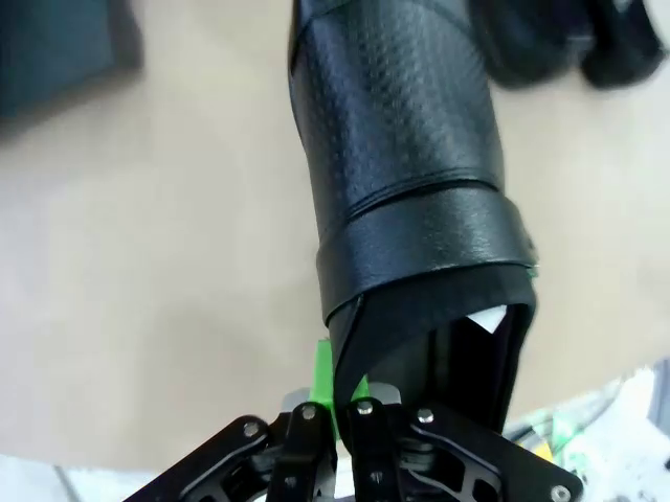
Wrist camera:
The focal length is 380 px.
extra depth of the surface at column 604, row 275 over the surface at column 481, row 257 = 23.6 centimetres
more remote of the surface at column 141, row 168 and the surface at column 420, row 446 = the surface at column 141, row 168
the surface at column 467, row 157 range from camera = 10.3 centimetres
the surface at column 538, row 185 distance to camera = 31.1 centimetres
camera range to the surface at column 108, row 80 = 27.4 centimetres
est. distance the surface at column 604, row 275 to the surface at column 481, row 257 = 34.0 centimetres
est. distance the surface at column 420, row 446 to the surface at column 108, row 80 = 36.0 centimetres
